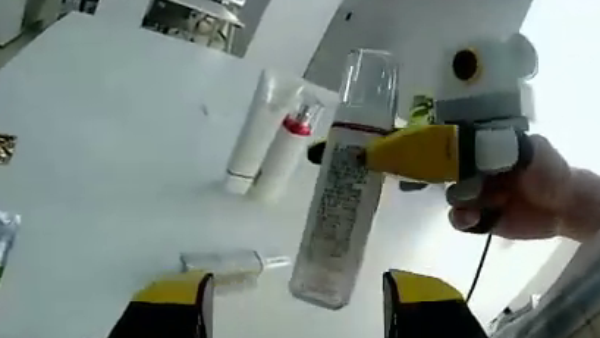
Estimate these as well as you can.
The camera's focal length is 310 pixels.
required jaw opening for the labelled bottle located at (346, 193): 2.6 centimetres
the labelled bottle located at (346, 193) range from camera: 12.7 centimetres
